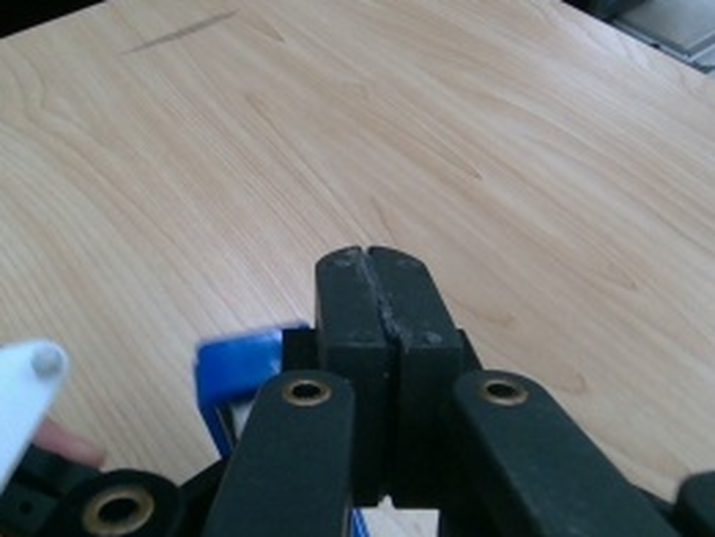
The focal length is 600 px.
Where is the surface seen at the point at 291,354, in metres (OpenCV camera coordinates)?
(-0.010, 0.012, 0.085)

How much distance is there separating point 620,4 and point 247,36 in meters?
1.48

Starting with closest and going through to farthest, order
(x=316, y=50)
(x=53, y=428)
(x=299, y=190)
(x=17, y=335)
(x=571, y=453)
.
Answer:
(x=571, y=453)
(x=53, y=428)
(x=17, y=335)
(x=299, y=190)
(x=316, y=50)

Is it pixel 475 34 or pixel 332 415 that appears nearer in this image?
pixel 332 415

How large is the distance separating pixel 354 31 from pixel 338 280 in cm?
36.4

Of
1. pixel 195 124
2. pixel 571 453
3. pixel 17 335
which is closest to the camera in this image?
pixel 571 453

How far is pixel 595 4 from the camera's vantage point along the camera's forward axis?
1344mm

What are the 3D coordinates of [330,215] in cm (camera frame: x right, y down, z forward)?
(-1.5, -2.8, 31.3)

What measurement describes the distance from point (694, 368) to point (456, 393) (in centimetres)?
23.8

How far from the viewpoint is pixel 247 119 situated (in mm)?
357

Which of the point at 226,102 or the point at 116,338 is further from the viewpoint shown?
the point at 226,102

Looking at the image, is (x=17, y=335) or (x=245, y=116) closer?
(x=17, y=335)

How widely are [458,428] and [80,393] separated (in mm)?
221

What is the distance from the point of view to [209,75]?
382 mm

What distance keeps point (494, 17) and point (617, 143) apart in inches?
5.62

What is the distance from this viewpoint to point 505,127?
0.36 m

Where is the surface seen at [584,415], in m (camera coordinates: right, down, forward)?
(0.093, 0.061, 0.252)

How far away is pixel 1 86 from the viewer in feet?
1.21

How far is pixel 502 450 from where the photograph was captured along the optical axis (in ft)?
0.20

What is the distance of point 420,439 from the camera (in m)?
0.08

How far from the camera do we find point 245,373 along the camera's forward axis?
8.9cm

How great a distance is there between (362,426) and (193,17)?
16.36 inches

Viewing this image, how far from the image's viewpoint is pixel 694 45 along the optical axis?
1546 millimetres
